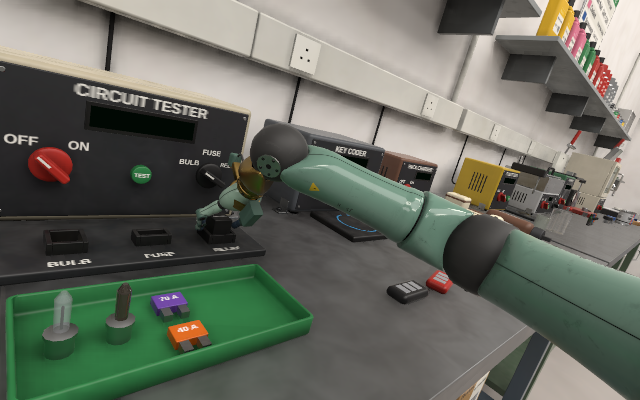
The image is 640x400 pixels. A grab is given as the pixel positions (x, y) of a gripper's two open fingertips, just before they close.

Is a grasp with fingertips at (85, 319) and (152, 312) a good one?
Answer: Yes

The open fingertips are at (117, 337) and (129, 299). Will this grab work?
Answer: Yes

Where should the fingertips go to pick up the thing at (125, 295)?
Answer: [[82, 318], [156, 316]]

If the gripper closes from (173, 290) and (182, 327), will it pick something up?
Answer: No

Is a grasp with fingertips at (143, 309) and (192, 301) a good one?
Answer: Yes

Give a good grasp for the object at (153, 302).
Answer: [[142, 313], [196, 303]]

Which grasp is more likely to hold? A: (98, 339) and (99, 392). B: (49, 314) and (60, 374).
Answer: B

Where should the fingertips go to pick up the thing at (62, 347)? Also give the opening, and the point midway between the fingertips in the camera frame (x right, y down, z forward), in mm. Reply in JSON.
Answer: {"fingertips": [[57, 323], [63, 359]], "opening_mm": 41, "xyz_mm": [-196, 106, 258]}

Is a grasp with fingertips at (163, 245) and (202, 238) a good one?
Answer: No

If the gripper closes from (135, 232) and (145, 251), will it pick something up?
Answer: Yes

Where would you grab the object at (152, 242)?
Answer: [[128, 244], [173, 239]]

